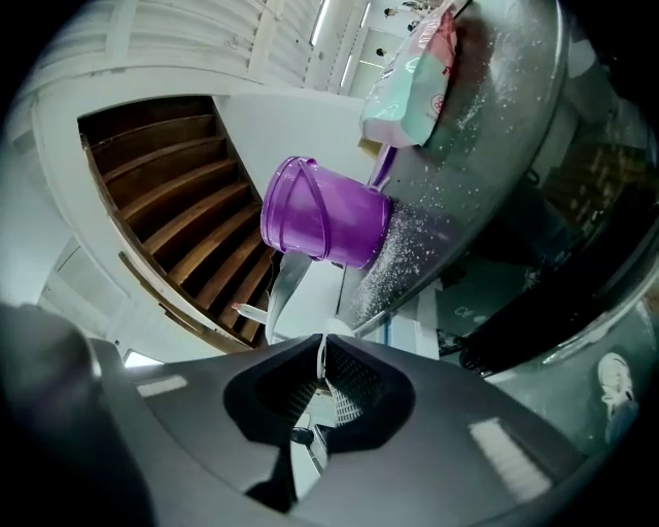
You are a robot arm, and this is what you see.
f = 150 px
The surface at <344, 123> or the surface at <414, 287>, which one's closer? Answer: the surface at <414, 287>
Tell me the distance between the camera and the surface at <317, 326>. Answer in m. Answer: about 0.535 m
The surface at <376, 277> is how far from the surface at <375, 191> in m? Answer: about 0.129 m
